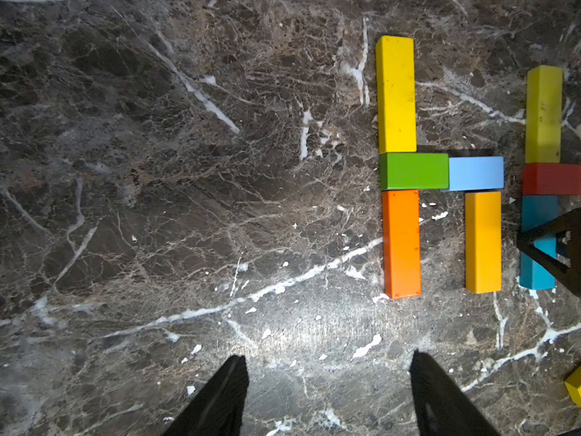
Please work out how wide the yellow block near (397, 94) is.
1.3 inches
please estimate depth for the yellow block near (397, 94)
8.8 inches
